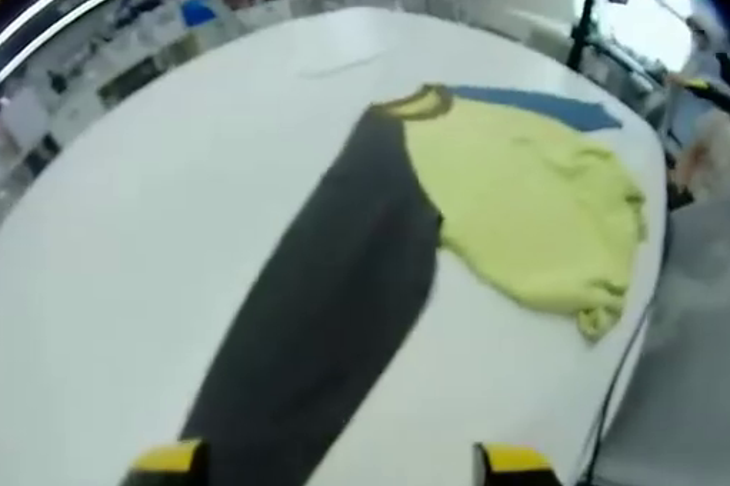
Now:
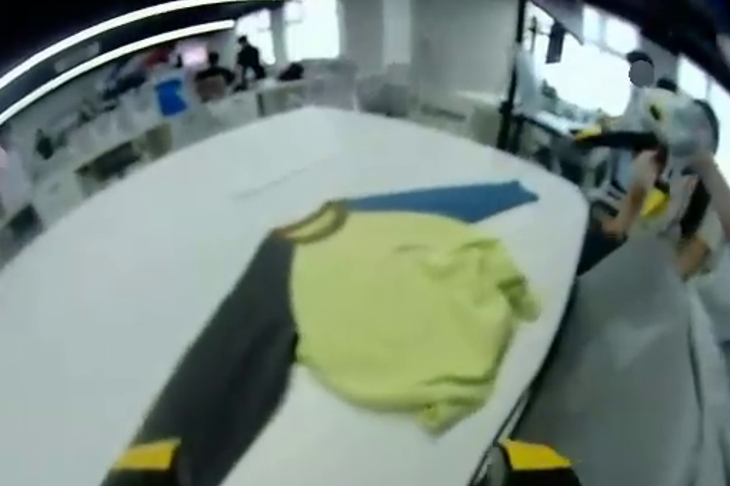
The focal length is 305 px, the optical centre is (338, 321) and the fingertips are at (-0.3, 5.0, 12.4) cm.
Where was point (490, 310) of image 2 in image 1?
[622, 221]
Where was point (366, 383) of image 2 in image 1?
[523, 278]
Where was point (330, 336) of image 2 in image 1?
[474, 221]
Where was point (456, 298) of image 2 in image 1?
[589, 201]
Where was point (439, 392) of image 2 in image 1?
[596, 296]
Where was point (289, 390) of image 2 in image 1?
[439, 278]
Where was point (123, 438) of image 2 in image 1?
[201, 365]
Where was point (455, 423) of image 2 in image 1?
[603, 334]
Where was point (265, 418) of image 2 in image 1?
[416, 307]
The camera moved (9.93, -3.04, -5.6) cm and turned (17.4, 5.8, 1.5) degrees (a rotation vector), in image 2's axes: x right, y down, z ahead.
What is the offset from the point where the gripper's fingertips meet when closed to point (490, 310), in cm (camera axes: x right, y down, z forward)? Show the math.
In image 1: (622, 221)
Lens distortion: too large to triangulate
Estimated depth: about 30.3 cm
Right of the camera: about 16.6 cm
Down from the camera: about -1.1 cm
From the fingertips = (right, down, depth) - fingertips = (16.6, -1.1, 30.3) - (-0.3, 5.0, 12.4) = (16.9, -6.1, 17.9) cm
Between the fingers? no
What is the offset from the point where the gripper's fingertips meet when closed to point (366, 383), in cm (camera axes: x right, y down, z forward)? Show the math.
In image 1: (523, 278)
Lens distortion: too large to triangulate
Estimated depth: about 27.7 cm
Right of the camera: about 2.6 cm
Down from the camera: about 5.8 cm
From the fingertips = (right, down, depth) - fingertips = (2.6, 5.8, 27.7) - (-0.3, 5.0, 12.4) = (2.9, 0.8, 15.3) cm
Between the fingers? no
